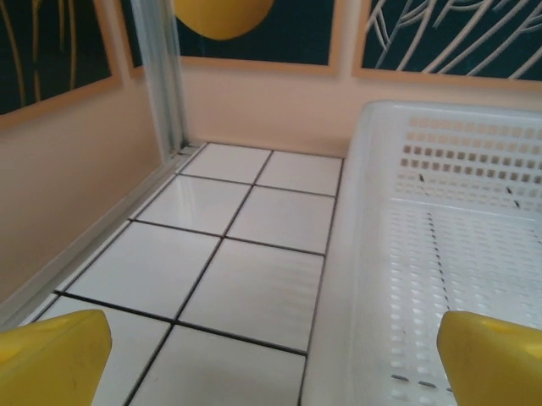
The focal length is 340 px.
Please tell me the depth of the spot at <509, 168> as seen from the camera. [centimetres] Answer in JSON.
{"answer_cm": 32.9}
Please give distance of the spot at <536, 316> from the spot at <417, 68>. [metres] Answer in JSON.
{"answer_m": 0.305}
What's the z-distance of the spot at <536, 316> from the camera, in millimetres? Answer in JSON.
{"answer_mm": 245}
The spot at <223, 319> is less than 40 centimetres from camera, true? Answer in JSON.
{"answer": true}
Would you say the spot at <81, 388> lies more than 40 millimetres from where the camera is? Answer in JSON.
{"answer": true}
